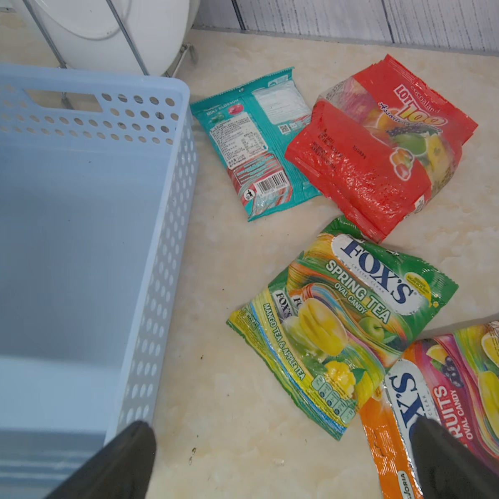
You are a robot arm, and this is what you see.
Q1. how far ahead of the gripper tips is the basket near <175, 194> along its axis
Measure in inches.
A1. Looks like 6.7 in.

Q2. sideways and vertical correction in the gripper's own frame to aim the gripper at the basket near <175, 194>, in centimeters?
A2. Shift 9.3 cm to the left and 3.3 cm up.

